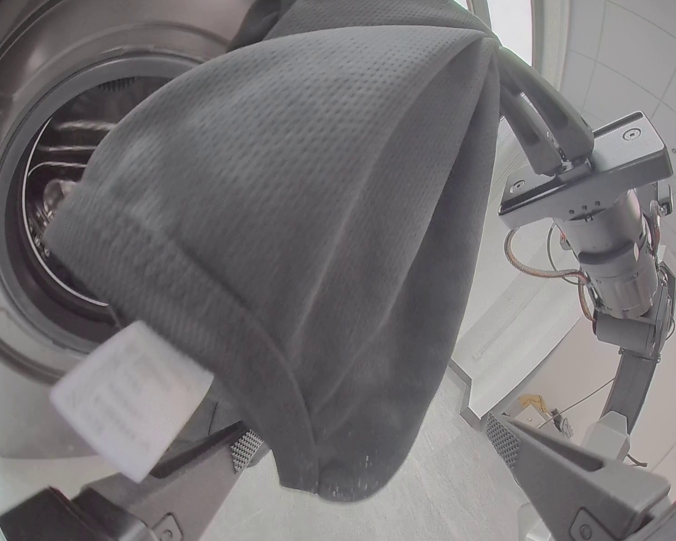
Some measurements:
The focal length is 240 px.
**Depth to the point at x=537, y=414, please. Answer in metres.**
1.45

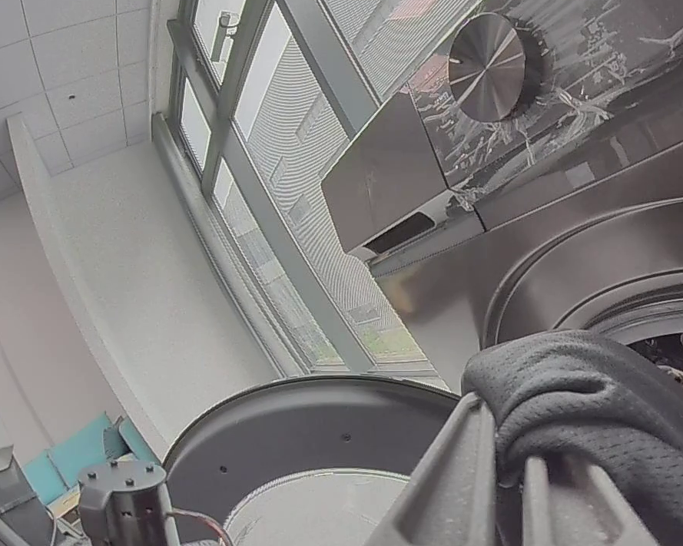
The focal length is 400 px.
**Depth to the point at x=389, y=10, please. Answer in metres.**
1.17

